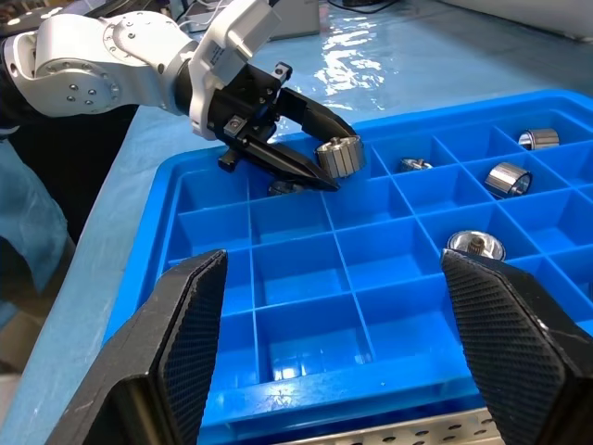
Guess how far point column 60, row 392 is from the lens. ~20.6 cm
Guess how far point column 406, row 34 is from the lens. ~67.4 cm
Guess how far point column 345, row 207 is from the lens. ~27.2 cm
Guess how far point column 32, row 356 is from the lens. ~22.8 cm
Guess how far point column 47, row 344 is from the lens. ~23.4 cm
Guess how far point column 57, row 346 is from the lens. ~23.2 cm
